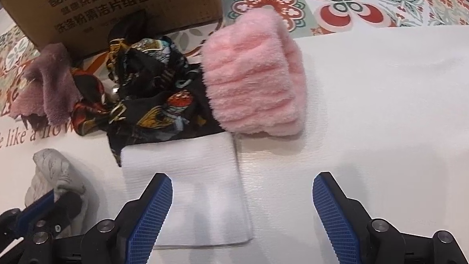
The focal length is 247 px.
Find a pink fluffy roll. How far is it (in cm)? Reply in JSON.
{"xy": [254, 75], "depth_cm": 14.1}
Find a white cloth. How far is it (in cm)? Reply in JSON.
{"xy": [195, 187], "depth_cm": 16.4}
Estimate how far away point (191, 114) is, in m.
0.17
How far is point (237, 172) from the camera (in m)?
0.17
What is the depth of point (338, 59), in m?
0.21
